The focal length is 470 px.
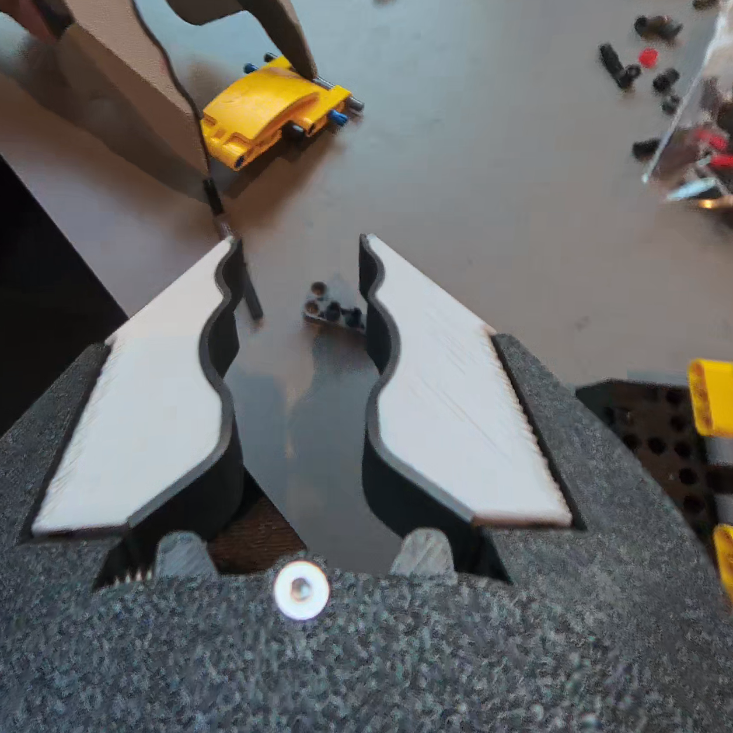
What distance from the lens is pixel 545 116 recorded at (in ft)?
0.715

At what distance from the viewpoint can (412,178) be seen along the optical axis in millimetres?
204

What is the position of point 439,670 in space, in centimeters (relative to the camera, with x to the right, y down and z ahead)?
(0.6, 2.8, 5.3)

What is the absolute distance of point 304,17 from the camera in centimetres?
21.4

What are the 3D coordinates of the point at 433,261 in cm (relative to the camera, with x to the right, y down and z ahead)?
(2.7, -4.6, 19.8)

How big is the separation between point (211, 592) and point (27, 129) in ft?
0.768

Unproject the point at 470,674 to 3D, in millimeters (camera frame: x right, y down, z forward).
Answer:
(9, 29, 53)

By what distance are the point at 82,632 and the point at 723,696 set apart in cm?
6.5

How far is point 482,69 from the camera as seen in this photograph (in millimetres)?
220

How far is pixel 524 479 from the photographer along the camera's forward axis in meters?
0.076

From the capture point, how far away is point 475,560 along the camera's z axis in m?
0.073

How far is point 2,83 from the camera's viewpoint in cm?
18.7

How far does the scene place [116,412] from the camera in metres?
0.075

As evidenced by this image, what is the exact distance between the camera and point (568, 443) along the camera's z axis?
8.1 cm
